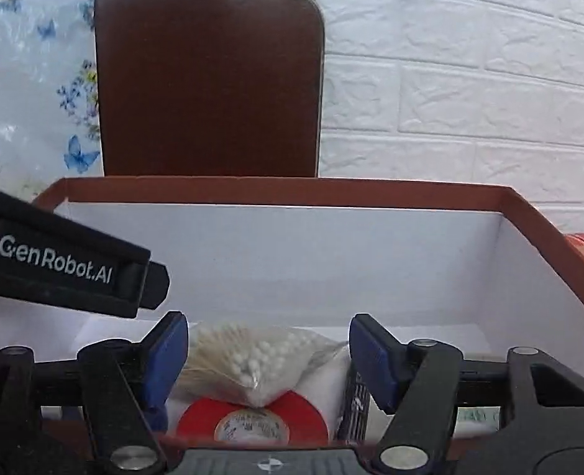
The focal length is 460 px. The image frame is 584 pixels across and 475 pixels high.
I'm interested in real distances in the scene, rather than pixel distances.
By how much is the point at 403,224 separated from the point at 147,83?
0.26 metres

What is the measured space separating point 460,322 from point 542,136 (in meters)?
0.31

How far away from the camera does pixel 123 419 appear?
0.215 ft

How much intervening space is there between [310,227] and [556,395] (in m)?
0.20

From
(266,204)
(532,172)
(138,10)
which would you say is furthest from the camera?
(532,172)

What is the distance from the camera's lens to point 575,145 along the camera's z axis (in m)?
0.48

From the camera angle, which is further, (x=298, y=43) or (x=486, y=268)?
(x=298, y=43)

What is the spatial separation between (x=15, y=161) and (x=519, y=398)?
45.2 cm

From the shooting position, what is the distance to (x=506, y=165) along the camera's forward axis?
0.48 meters

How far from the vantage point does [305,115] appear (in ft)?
1.33

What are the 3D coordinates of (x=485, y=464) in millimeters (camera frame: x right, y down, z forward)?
(27, 32, 54)

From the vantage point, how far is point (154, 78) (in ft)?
1.23

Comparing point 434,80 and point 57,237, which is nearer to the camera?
point 57,237

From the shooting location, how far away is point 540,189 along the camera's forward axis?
0.49 m

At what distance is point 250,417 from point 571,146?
19.49 inches

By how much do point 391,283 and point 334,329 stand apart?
0.155 ft

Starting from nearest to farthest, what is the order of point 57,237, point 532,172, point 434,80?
point 57,237, point 434,80, point 532,172

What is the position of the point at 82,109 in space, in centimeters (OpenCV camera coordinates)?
(-19.2, -11.5, 37.6)

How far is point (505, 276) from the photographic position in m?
0.25

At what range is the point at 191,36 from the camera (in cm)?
36.7

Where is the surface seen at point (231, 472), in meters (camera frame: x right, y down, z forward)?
(-0.008, 0.031, 0.055)

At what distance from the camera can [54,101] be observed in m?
0.37

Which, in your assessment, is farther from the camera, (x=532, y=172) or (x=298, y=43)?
(x=532, y=172)
